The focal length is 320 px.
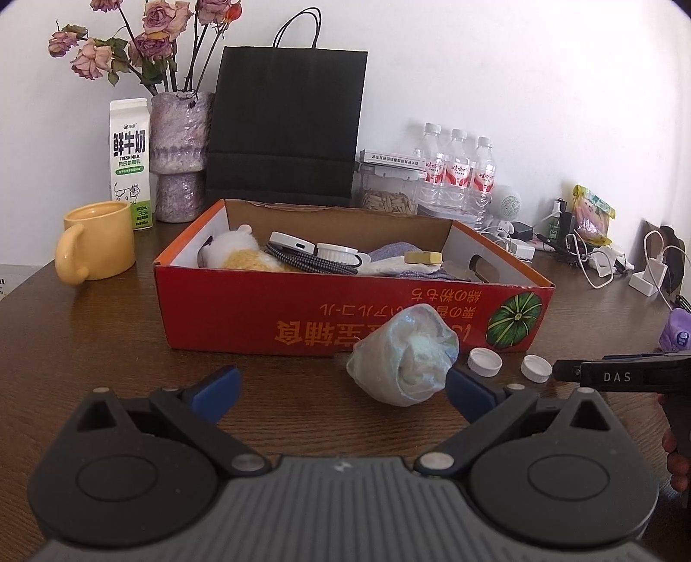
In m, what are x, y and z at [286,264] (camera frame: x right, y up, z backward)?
(-0.047, 0.020, -0.263)

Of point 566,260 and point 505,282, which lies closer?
point 505,282

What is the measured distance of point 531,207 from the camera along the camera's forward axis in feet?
2.332

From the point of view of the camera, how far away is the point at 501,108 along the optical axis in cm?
59.5

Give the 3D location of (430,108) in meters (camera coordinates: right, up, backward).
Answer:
(0.184, 0.382, -0.589)

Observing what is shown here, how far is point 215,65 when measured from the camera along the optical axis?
0.491m

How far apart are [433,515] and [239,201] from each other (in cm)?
41.3

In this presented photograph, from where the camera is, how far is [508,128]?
617 mm

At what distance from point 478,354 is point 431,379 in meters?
0.095

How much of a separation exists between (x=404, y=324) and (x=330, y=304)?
56 millimetres

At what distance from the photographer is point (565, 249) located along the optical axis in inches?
26.36

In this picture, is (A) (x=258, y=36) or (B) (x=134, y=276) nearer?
(B) (x=134, y=276)

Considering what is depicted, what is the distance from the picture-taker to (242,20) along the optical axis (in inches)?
18.09

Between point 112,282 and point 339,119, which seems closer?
point 112,282

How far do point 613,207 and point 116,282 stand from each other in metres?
1.225

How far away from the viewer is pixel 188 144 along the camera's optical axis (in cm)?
46.7

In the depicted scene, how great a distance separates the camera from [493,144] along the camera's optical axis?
634mm
